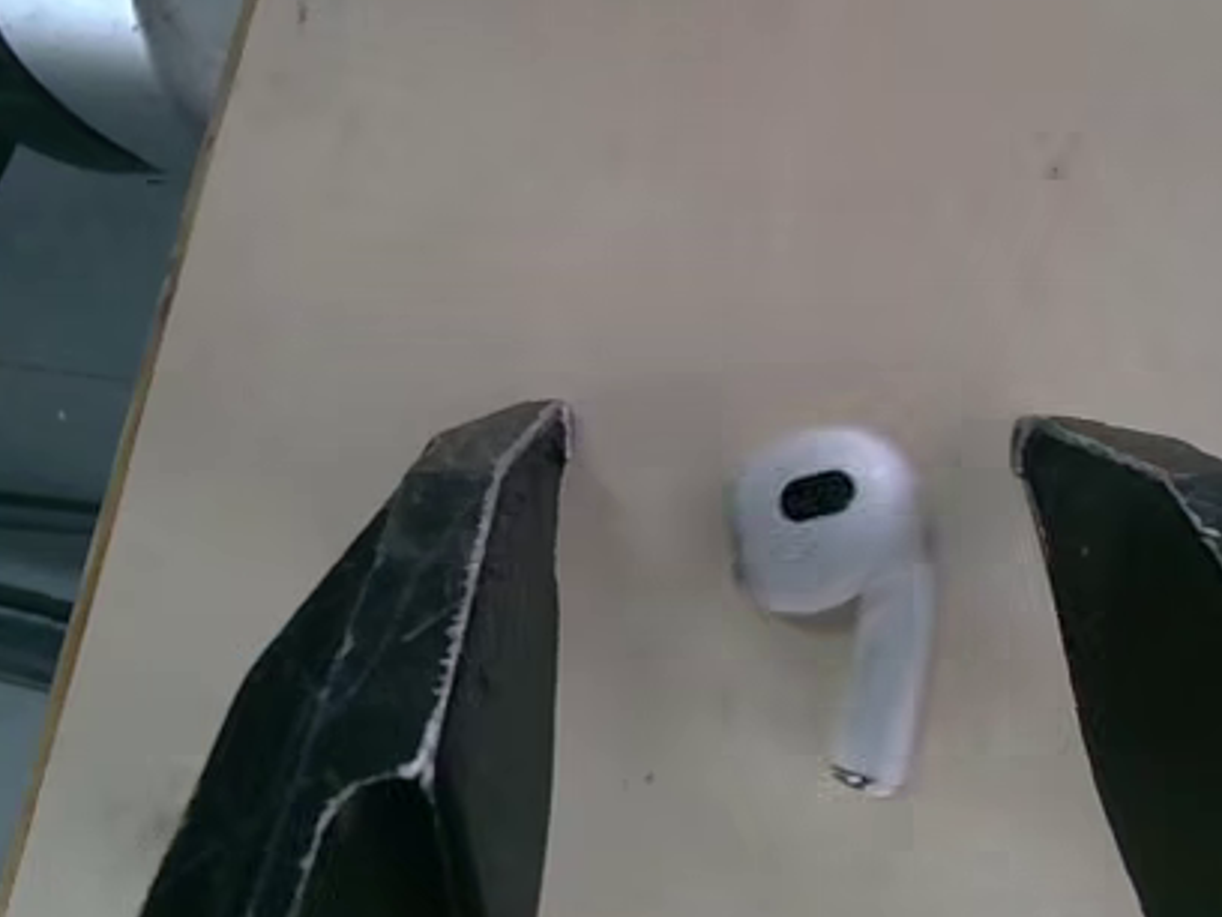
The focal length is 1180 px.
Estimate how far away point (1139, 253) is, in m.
0.104
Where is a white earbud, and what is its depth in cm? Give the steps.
Position in the image: (831, 534)
Edge pixels: (807, 432), (880, 796)
Size in pixels = √((880 − 807)² + (796 − 432)²) = 371 px
Physical size ≈ 3.1 cm
Depth = focal length × physical size / size in pixels = 1180 × 3.1 / 371 = 9.9 cm
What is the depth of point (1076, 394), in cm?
10.2
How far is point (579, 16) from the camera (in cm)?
10.8
